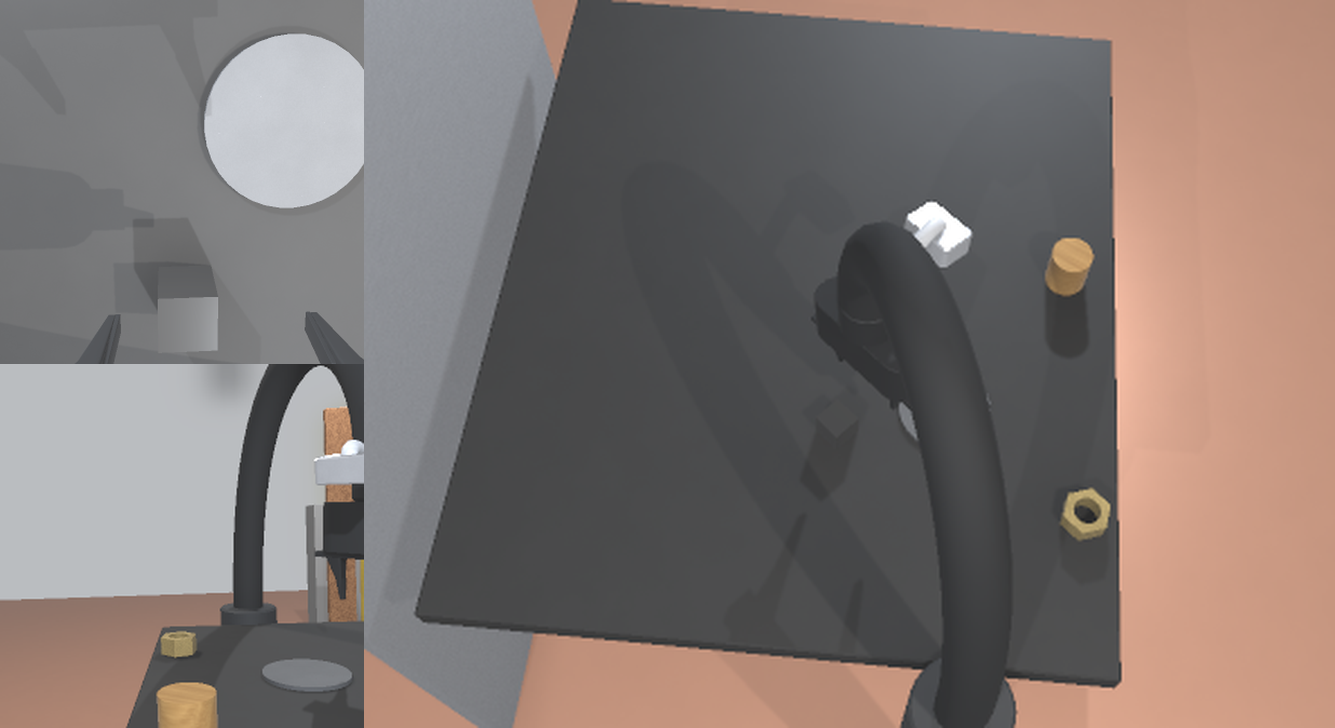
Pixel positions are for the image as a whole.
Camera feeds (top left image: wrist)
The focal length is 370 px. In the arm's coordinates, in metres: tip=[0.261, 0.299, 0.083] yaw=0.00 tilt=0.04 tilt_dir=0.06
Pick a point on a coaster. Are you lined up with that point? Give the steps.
Coaster: at (291, 120)
Spot straight below the gripper: (197, 234)
Error right in the picture: about 0.046 m
Error up in the picture: about 0.061 m
Picture right, in the arm's axes = (cos(yaw), sin(yaw)) = (cos(0.00), sin(0.00)) = (1.000, 0.000)
Picture up, in the arm's axes = (-sin(yaw), cos(yaw)) = (0.000, 1.000)
Move = error right * picture right + error up * picture up = 0.046 * (1.000, 0.000) + 0.061 * (0.000, 1.000) = (0.046, 0.061) m
Goal = tip + move = (0.261, 0.299) + (0.046, 0.061) = (0.307, 0.360) m
Distance to move = sqrt(0.046^2 + 0.061^2) = 0.076 m
Lined up (within 0.02 m)? 0.076 >= 0.02, so no
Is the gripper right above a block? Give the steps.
Block: at (187, 309)
Spot straight below the gripper: (197, 234)
Error right in the picture: about -0.007 m
Error up in the picture: about -0.023 m
Picture right, in the arm's axes = (cos(yaw), sin(yaw)) = (cos(0.00), sin(0.00)) = (1.000, 0.000)
Picture up, in the arm's axes = (-sin(yaw), cos(yaw)) = (0.000, 1.000)
Move = error right * picture right + error up * picture up = -0.007 * (1.000, 0.000) + (-0.023) * (0.000, 1.000) = (-0.007, -0.023) m
Goal = tip + move = (0.261, 0.299) + (-0.007, -0.023) = (0.254, 0.276) m
Distance to move = sqrt((-0.007)^2 + (-0.023)^2) = 0.024 m
Lined up (within 0.02 m)? 0.024 >= 0.02, so no
